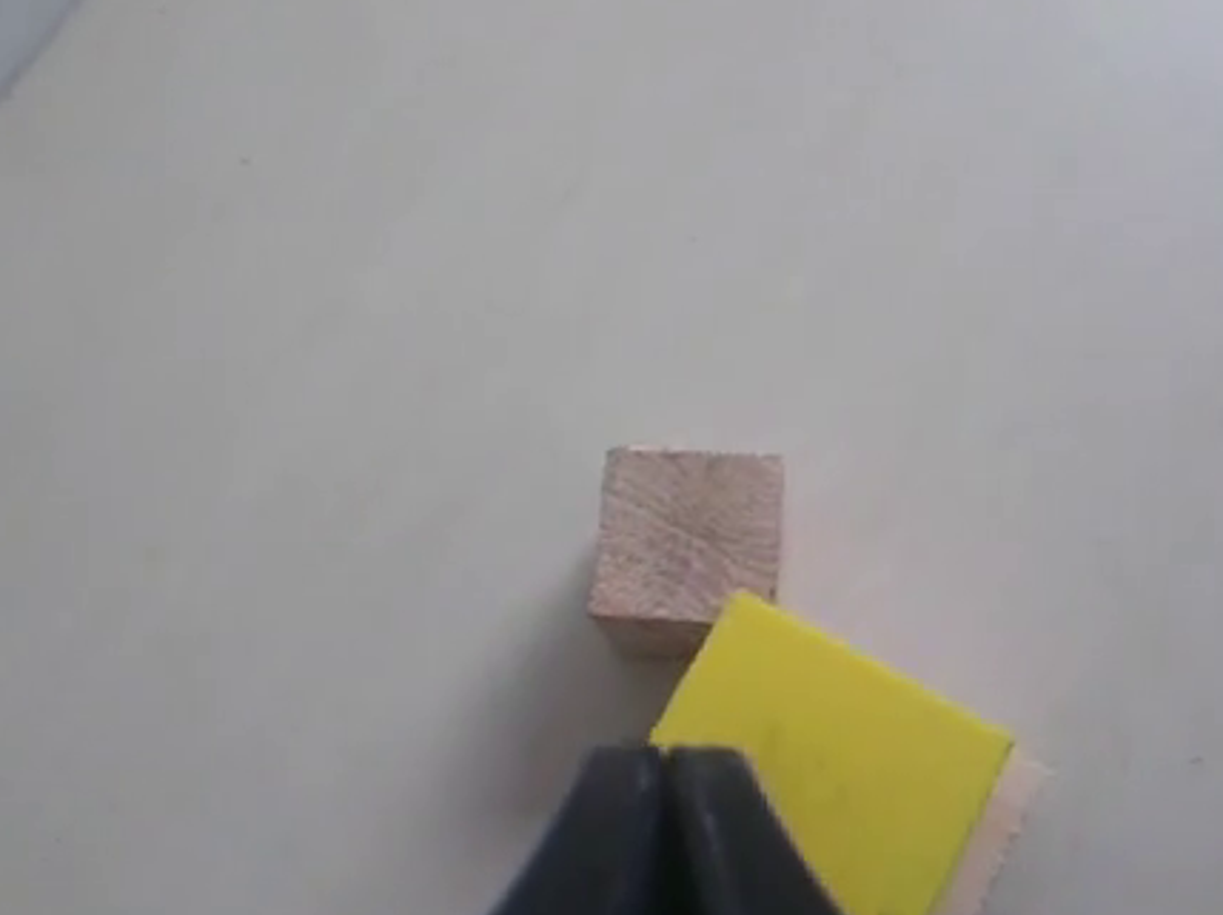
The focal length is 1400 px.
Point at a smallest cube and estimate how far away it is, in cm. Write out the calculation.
Pixel: (688, 525)
Opposite edges: (681, 656), (692, 451)
Size in pixels = sqrt((692 - 681)**2 + (656 - 451)**2) = 205 px
Physical size ~ 5.8 cm
Depth = focal length * physical size / size in pixels = 1400 * 5.8 / 205 = 39.6 cm
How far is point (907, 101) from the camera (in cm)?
47.1
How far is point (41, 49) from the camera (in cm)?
50.8
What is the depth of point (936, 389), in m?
0.436
